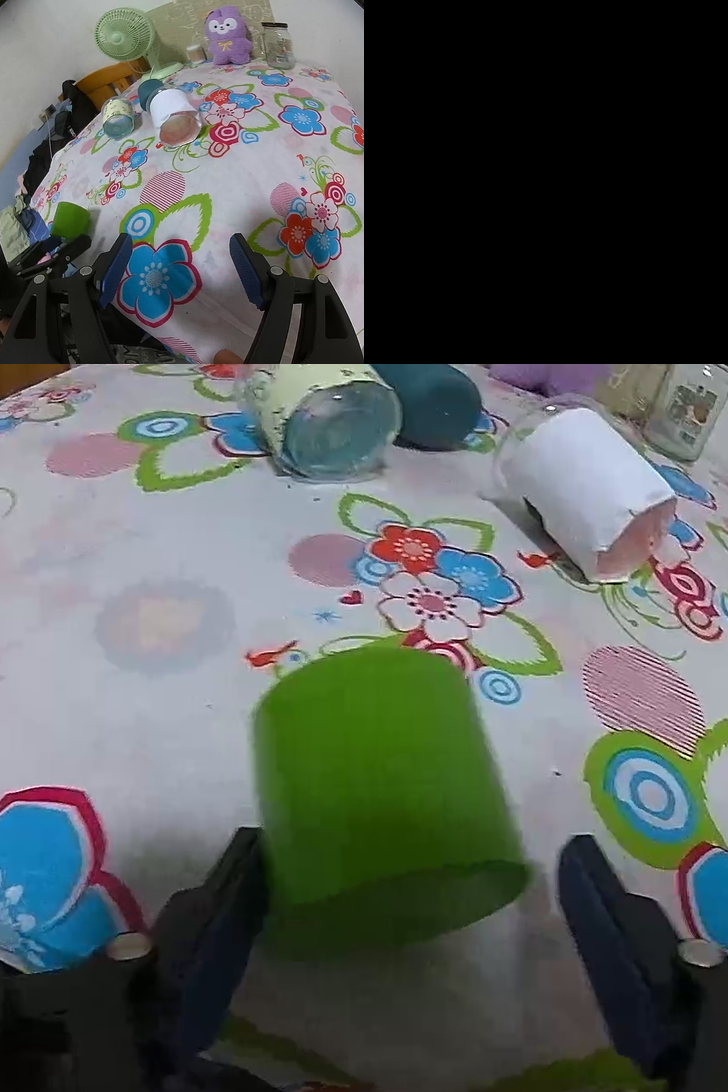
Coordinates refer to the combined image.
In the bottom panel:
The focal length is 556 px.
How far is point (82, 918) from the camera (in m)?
0.10
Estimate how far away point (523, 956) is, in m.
0.12
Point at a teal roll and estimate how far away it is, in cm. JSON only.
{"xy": [422, 387], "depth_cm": 28.5}
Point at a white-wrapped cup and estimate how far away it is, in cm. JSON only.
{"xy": [593, 495], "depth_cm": 22.6}
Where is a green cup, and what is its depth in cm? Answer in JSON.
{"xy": [381, 797], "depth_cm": 9.4}
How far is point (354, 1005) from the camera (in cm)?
10.6
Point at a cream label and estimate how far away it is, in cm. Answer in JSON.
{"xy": [308, 367], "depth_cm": 22.3}
